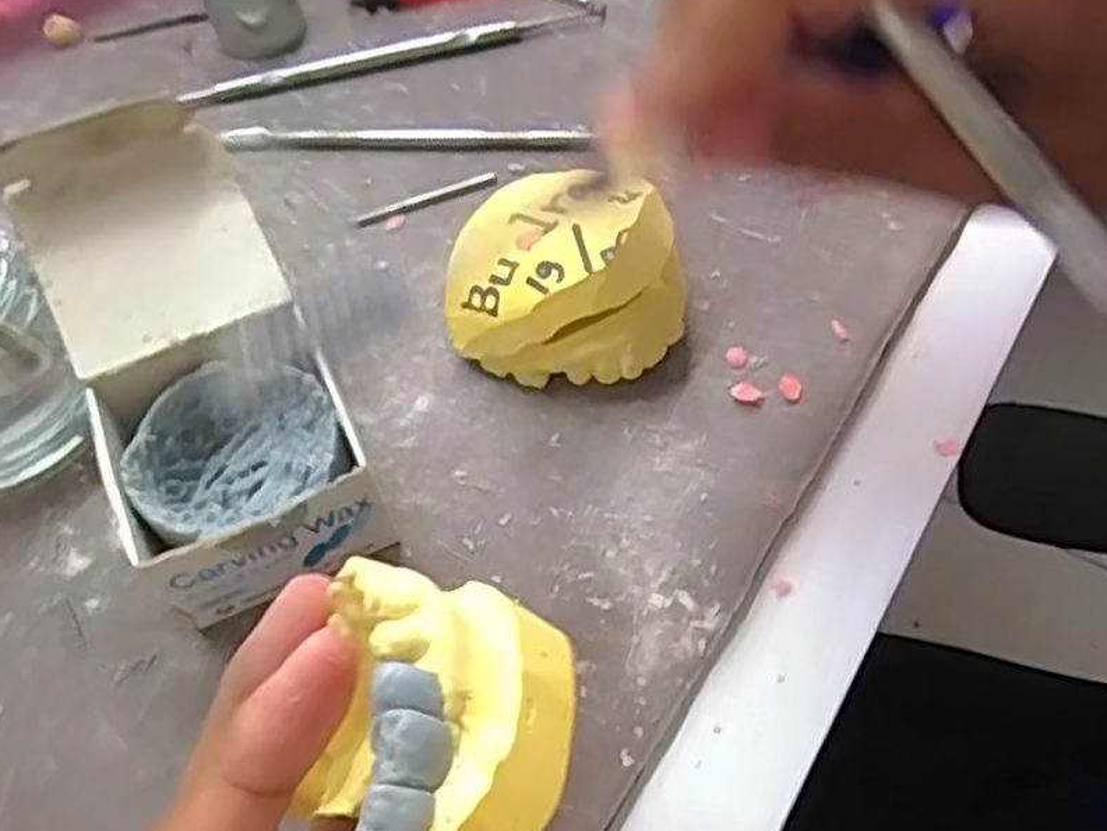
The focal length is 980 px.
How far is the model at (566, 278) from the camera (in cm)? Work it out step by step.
Endpoints: (444, 284), (688, 284)
True span ~ 6.4 cm
Span in pixels = 688 - 444 = 244 px
Distance = focal length * true span / span in pixels = 980 * 6.4 / 244 = 25.7 cm
